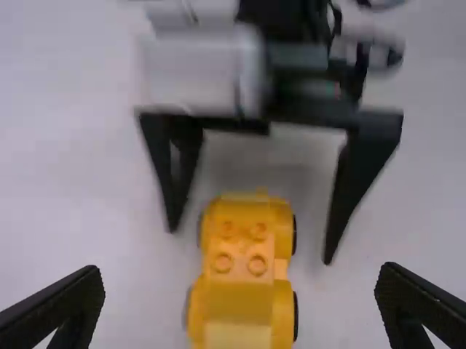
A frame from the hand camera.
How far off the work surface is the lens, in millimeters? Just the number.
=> 194
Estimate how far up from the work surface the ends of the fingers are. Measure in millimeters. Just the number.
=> 95
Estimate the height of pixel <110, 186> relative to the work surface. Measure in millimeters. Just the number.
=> 0
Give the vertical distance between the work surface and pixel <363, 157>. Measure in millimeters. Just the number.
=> 80
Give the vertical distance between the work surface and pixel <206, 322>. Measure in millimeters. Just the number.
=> 39
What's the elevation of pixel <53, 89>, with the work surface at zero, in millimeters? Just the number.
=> 0
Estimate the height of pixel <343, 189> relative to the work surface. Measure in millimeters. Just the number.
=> 66
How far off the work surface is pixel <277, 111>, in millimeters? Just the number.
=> 90
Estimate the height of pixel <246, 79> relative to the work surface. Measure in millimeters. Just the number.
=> 132
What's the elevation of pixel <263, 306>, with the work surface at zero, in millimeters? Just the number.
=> 46
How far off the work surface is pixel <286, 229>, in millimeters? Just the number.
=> 44
